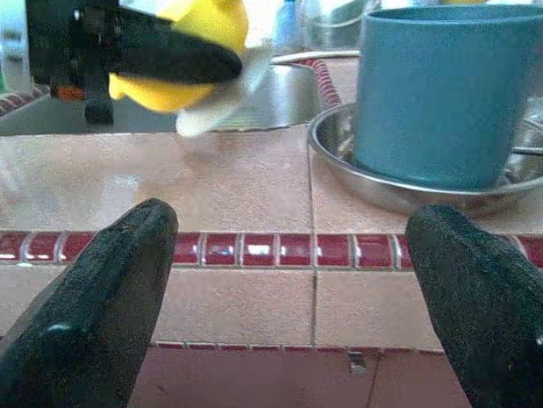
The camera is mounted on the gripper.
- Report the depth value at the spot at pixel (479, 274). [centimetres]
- 7 cm.
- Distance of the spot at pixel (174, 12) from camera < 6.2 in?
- No.
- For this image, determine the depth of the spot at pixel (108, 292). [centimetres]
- 6 cm.
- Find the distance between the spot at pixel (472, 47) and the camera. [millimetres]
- 138 mm.
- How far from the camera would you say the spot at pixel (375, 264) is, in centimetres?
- 18 cm.
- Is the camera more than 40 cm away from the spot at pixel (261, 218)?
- No.
